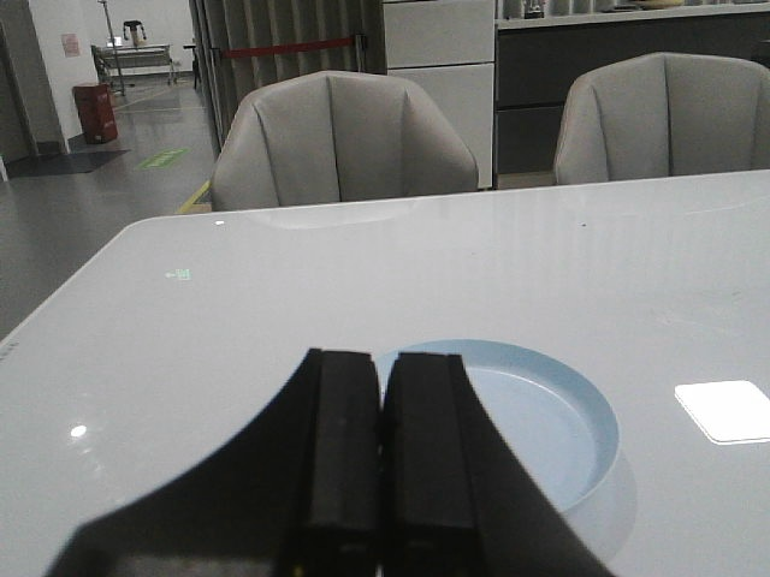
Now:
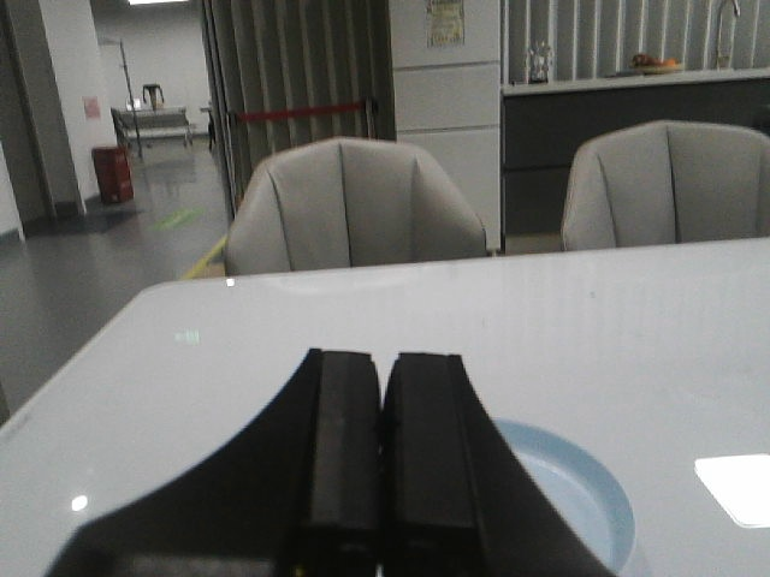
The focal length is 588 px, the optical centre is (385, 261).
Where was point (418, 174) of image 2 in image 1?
[408, 108]
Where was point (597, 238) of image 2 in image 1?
[590, 171]
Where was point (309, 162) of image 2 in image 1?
[297, 95]
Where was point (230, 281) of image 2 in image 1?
[218, 218]
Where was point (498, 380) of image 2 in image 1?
[488, 308]
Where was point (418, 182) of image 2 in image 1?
[408, 115]
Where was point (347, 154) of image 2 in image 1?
[335, 87]
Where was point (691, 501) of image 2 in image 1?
[674, 419]
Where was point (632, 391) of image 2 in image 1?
[620, 317]
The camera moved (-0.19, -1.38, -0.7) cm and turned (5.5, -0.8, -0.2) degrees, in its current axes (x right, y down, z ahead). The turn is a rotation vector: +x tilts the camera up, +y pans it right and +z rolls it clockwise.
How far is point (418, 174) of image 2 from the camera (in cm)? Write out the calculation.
Same point in image 1: (408, 108)
Lens distortion: small
Corrected for the turn = (408, 108) rotated by (-5.5, 0.8, 0.2) degrees = (416, 167)
Disparity in y = 167 - 174 = -7 px, too small to triangulate
Estimated depth ≈ 115.3 cm
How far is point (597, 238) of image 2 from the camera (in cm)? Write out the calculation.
Same point in image 1: (590, 171)
Lens distortion: small
Corrected for the turn = (590, 171) rotated by (-5.5, 0.8, 0.2) degrees = (597, 229)
Disparity in y = 229 - 238 = -9 px, too small to triangulate
Estimated depth ≈ 103.4 cm
